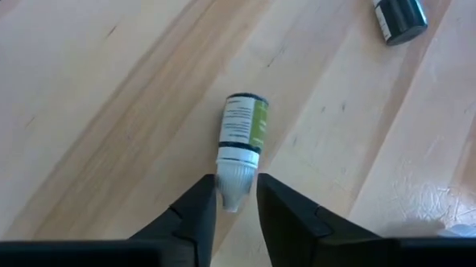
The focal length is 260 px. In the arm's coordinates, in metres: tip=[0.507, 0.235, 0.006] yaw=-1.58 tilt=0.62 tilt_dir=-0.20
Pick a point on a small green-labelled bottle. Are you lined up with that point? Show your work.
Small green-labelled bottle: pixel (242, 133)
Where the gripper would land if it went straight down: (241, 188)
Offset right in the image ≈ -0.001 m
Offset up in the image ≈ 0.021 m
Image right, in the arm's axes = (cos(yaw), sin(yaw)) = (cos(-1.58), sin(-1.58)) = (-0.009, -1.000)
Image up, in the arm's axes = (-sin(yaw), cos(yaw)) = (1.000, -0.009)
Move = offset right * image right + offset up * image up = -0.001 * (-0.009, -1.000) + 0.021 * (1.000, -0.009) = (0.021, 0.001) m
New position = tip + move = (0.507, 0.235) + (0.021, 0.001) = (0.528, 0.236) m
Distance to move = sqrt(0.021^2 + 0.001^2) = 0.021 m
Lined up (within 0.02 m)? 0.021 >= 0.02, so no
